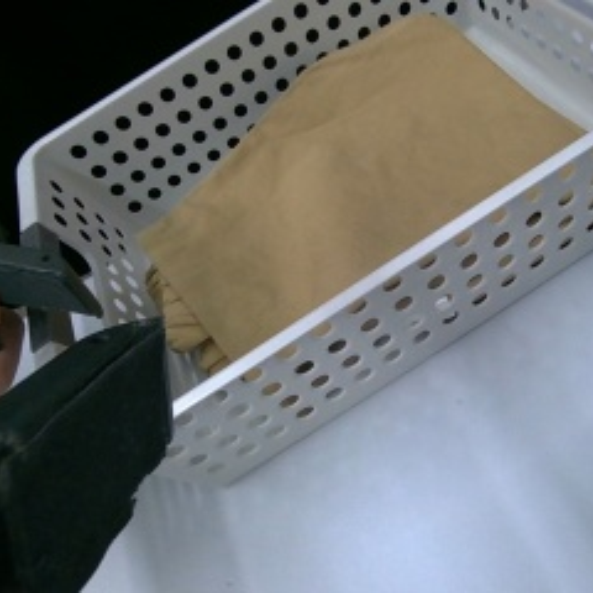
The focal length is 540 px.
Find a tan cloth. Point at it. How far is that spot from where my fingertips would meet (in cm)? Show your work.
Where the fingertips would meet: at (419, 327), depth: about 11.2 cm
Tan cloth: at (406, 129), depth: about 29.5 cm
Forward = object depth - fingertip depth = 29.5 - 11.2 = 18.3 cm
Right of the fingertips: about 0.7 cm
Down from the fingertips: about -9.8 cm
Total distance = sqrt(forward^2 + right^2 + down^2) = sqrt(18.3^2 + 0.7^2 + (-9.8)^2) = 20.8 cm
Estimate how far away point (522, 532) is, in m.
0.20
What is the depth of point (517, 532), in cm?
20.5
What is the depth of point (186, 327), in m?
0.27
